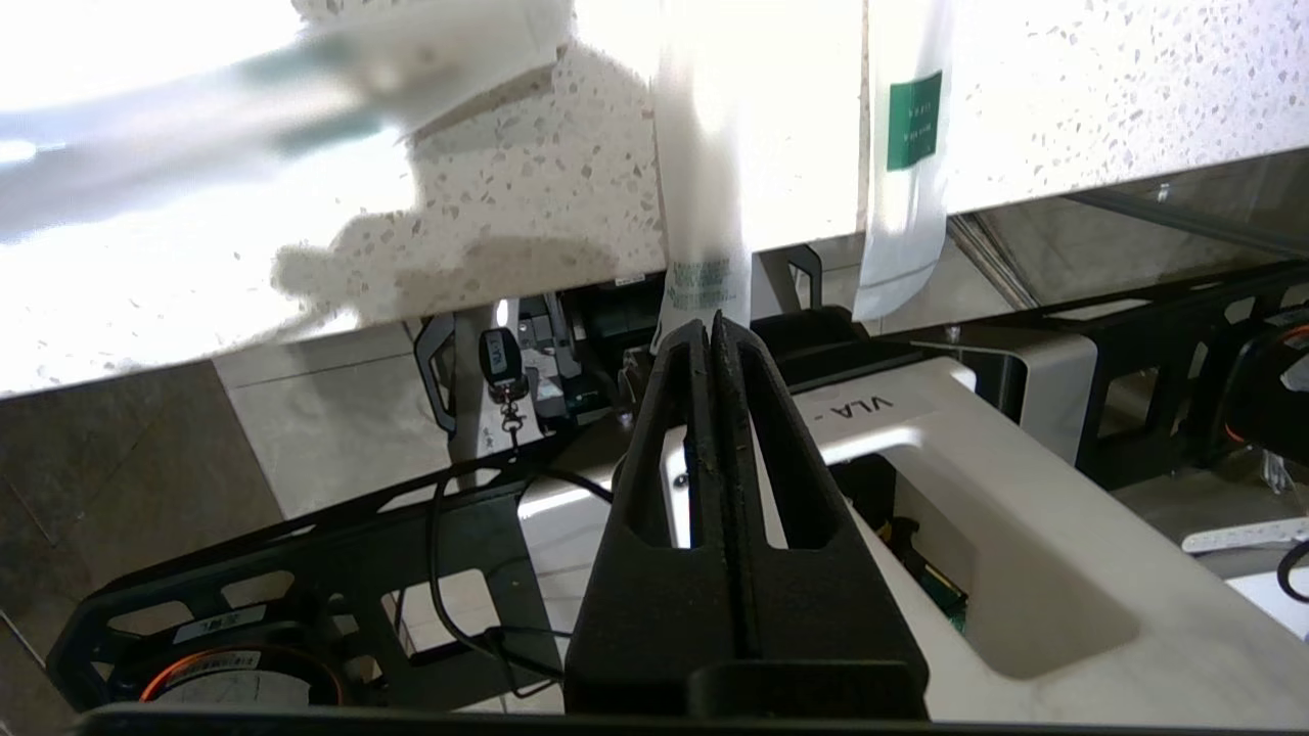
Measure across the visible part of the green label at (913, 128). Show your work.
Physical size ≈ 2.8 cm
Opposite edges: (912, 166), (915, 80)
Size in pixels = √((915 − 912)² + (166 − 80)²) = 86 px
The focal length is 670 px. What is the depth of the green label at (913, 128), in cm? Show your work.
Distance = focal length × physical size ÷ size in pixels = 670 × 2.8 ÷ 86 = 21.8 cm
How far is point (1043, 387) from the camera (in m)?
0.411
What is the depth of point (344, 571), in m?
0.345
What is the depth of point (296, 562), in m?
0.337
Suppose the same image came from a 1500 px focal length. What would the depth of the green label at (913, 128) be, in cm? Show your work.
Distance = focal length × physical size ÷ size in pixels = 1500 × 2.8 ÷ 86 = 48.8 cm
